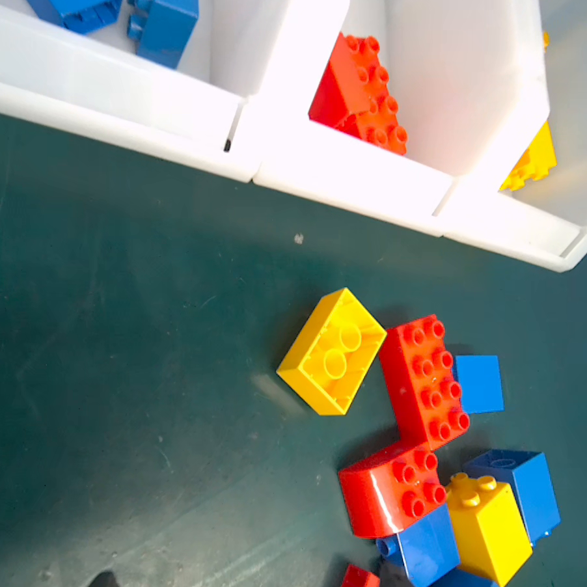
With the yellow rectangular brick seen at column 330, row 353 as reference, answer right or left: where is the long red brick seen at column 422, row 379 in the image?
right
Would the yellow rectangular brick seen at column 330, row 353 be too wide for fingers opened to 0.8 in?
yes
